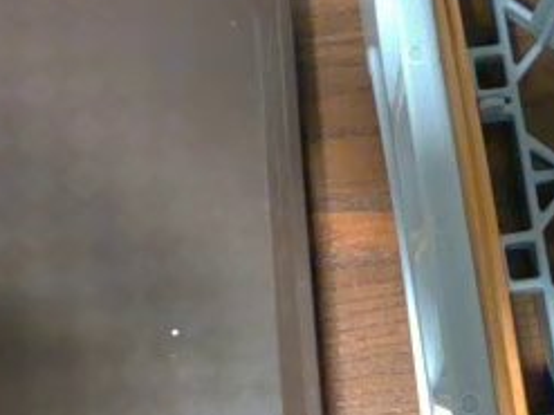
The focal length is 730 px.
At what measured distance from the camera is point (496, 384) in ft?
0.488

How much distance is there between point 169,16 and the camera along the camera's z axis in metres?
0.289

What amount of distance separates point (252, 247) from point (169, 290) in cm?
3.3

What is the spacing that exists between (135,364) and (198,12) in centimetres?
13.2

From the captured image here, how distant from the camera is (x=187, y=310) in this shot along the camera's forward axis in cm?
26.2

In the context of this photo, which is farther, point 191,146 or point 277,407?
point 191,146

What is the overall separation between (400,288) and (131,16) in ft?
0.472

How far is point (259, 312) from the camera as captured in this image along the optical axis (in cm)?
25.8

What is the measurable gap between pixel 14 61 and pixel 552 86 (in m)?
0.200

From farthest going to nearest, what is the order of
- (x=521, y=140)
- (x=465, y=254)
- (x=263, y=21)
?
(x=263, y=21) > (x=521, y=140) > (x=465, y=254)

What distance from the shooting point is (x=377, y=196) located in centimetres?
26.3

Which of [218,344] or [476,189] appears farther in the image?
[218,344]

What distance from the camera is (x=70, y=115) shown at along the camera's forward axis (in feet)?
0.940

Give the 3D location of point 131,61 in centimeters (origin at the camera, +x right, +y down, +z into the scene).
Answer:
(-5.2, -5.4, 28.8)

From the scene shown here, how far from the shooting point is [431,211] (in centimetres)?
15.6

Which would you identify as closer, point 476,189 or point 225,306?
point 476,189

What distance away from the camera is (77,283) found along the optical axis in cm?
27.1

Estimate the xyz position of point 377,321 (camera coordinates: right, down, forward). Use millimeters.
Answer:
(36, 40, 252)

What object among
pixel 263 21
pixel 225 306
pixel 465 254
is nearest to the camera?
pixel 465 254

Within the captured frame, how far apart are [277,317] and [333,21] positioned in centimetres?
11.3

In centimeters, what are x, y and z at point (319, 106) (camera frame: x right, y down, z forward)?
(1.7, -3.7, 27.4)

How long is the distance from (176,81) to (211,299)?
0.082m

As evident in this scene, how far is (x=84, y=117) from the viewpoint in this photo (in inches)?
11.23
